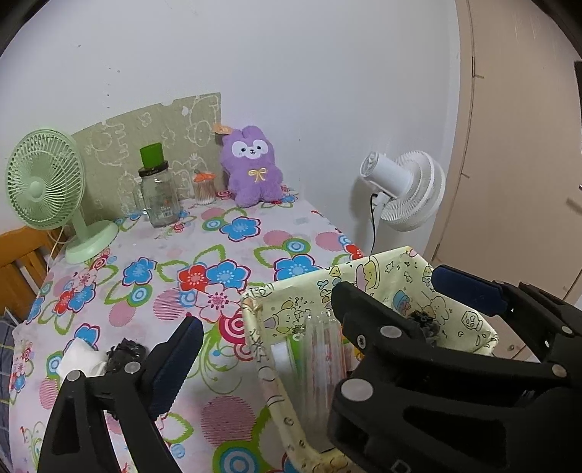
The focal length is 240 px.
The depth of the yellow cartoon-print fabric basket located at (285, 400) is 12 cm.
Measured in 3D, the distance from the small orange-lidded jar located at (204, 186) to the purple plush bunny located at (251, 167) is 13 cm.
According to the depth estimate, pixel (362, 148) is 79 cm from the camera.
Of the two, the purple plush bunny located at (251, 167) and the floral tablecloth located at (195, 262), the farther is the purple plush bunny.
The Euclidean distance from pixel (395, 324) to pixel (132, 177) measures 68 cm.
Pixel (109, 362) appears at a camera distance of 18 cm.
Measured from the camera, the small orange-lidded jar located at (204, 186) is 55 cm away.
